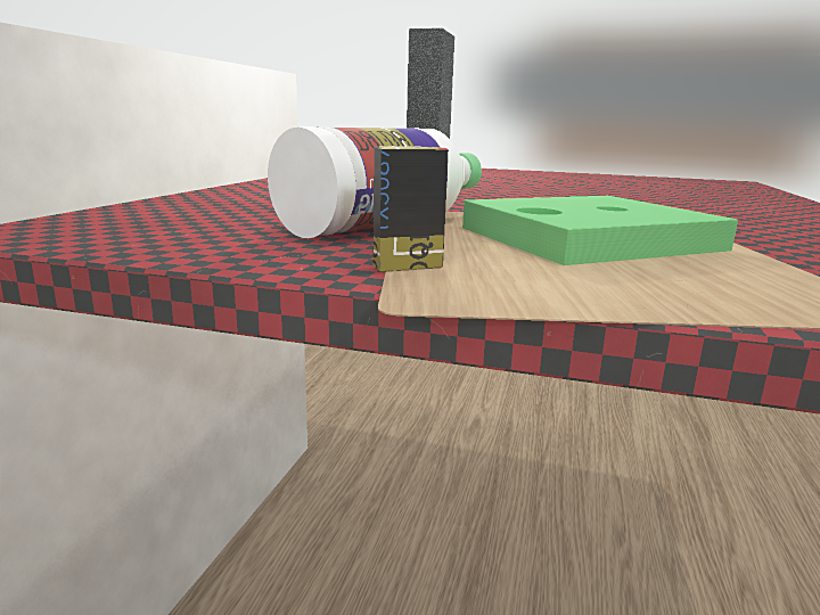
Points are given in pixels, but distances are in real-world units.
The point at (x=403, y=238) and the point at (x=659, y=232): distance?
15.9 centimetres.

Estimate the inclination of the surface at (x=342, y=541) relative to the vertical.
90 degrees.

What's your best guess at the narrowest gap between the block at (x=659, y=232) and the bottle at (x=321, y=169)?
1.6 centimetres.

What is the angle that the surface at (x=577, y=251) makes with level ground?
90 degrees.

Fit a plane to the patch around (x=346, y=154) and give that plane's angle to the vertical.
35 degrees.

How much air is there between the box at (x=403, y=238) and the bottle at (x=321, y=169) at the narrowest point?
5.6 centimetres.

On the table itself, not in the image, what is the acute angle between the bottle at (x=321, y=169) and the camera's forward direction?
40 degrees.

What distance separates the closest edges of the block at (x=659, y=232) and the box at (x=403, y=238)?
6.7 centimetres.

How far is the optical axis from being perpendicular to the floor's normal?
18 degrees.

